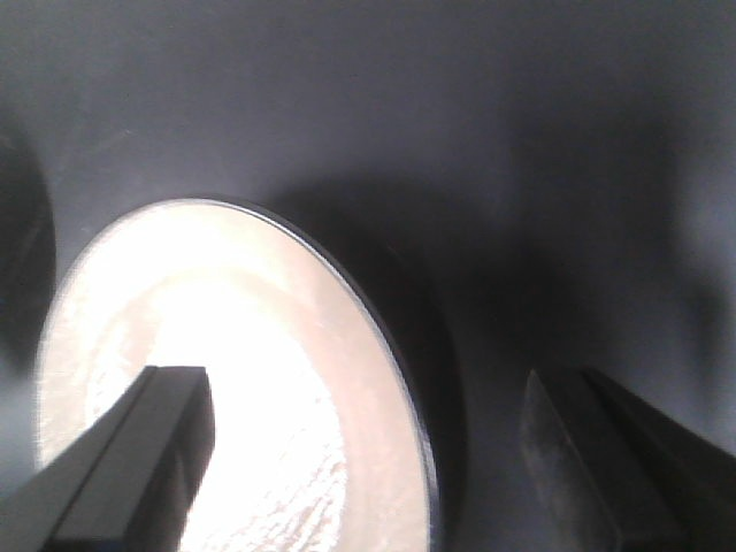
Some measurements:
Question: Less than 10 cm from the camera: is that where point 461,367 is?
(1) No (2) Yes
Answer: 1

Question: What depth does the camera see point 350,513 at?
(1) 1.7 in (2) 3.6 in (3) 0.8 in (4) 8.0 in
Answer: 4

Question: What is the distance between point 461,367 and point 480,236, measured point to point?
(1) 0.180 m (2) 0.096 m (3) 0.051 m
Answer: 3

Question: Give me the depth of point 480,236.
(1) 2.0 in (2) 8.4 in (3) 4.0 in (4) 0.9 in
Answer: 2

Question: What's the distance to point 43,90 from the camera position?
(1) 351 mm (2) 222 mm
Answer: 1

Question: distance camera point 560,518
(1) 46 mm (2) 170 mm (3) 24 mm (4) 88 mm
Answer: 4

